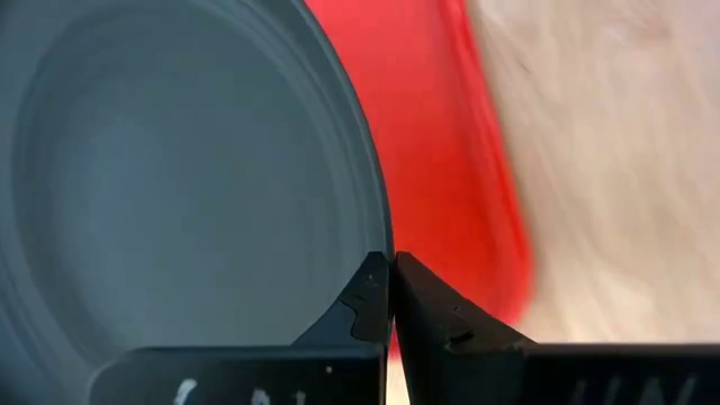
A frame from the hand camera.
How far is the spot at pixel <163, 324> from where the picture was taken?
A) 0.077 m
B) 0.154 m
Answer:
B)
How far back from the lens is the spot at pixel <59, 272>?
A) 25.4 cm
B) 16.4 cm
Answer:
B)
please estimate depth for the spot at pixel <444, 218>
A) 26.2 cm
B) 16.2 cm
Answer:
A)
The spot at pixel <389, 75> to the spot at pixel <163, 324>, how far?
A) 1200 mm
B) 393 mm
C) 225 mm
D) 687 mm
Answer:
C)
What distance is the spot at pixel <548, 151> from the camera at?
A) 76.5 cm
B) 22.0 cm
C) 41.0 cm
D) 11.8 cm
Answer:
B)
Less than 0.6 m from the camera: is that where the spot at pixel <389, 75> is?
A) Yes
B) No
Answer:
A)
